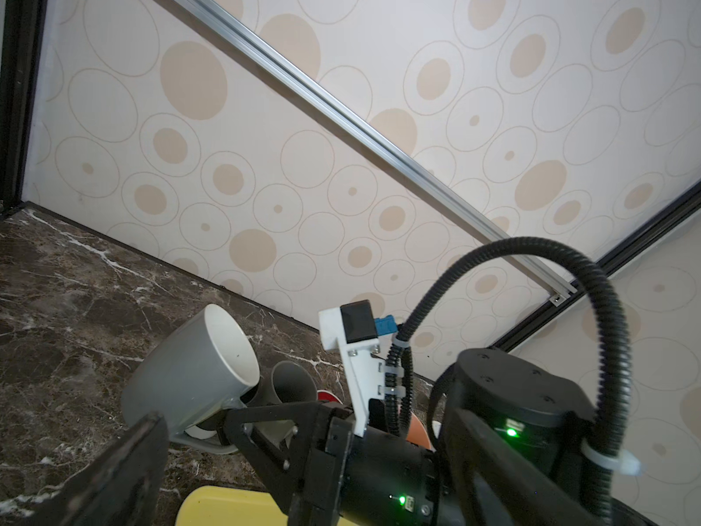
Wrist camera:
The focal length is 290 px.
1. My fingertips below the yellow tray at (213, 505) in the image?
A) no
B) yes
A
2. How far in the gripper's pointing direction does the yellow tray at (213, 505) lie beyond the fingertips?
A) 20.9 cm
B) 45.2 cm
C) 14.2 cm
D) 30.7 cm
C
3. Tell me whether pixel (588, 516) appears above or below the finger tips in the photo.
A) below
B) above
A
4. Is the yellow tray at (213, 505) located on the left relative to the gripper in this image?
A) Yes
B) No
A
